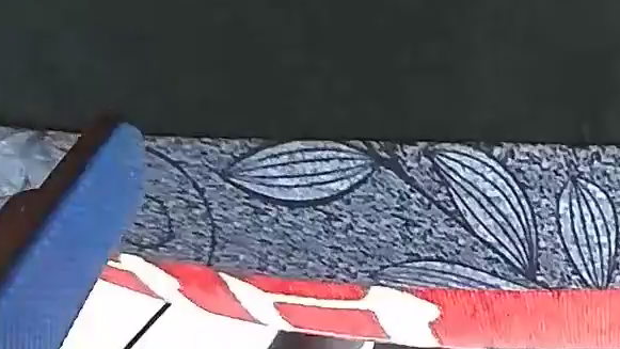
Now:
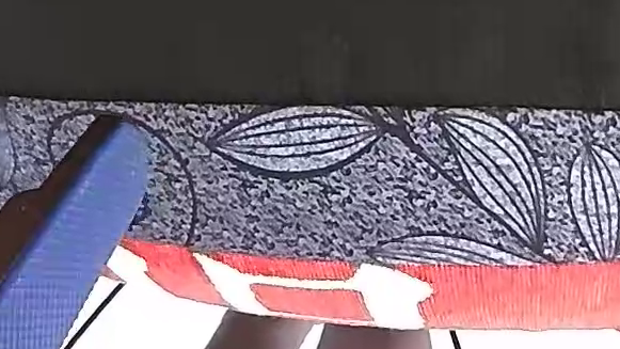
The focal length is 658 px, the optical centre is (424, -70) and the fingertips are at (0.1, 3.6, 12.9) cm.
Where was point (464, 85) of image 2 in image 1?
[452, 122]
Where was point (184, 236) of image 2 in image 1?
[205, 257]
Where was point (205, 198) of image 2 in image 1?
[222, 224]
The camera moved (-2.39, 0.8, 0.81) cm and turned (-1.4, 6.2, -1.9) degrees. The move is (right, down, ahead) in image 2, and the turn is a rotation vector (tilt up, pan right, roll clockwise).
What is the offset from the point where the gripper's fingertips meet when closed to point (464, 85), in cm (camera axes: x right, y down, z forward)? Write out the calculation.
In image 1: (452, 122)
Lens distortion: small
With the camera's turn undone = (452, 122) rotated by (1.4, -6.2, 1.9) degrees = (375, 105)
Disparity in x = 375 − 464 = -89 px
Pixels from centre = 375 − 424 = -49 px
Depth = (focal length × move right − pixels from centre × move ahead) / disparity = (658 × (-2.39) − (-49) × 0.81) / (-89) = (-1572.62 − (-39.69)) / (-89) = -1532.93 / (-89) = 17.2 cm
Right of the camera ≈ 1.1 cm
Down from the camera ≈ 4.2 cm
From the fingertips = (right, down, depth) − fingertips = (1.1, 4.2, 17.2) − (0.1, 3.6, 12.9) = (1.0, 0.6, 4.3) cm
If I closed now, would that point be between the fingertips? no
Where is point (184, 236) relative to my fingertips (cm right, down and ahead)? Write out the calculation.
In image 1: (205, 257)
Lens distortion: large, but it has little effect on this depth
With the camera's turn undone = (205, 257) rotated by (1.4, -6.2, 1.9) degrees = (115, 242)
Disparity in x = 115 − 184 = -69 px
Pixels from centre = 115 − 424 = -309 px
Depth = (focal length × move right − pixels from centre × move ahead) / disparity = (658 × (-2.39) − (-309) × 0.81) / (-69) = (-1572.62 − (-250.29)) / (-69) = -1322.33 / (-69) = 19.2 cm
Right of the camera ≈ -8.0 cm
Down from the camera ≈ 10.3 cm
From the fingertips = (right, down, depth) − fingertips = (-8.0, 10.3, 19.2) − (0.1, 3.6, 12.9) = (-8.1, 6.7, 6.3) cm
If I closed now, would that point be between the fingertips? no
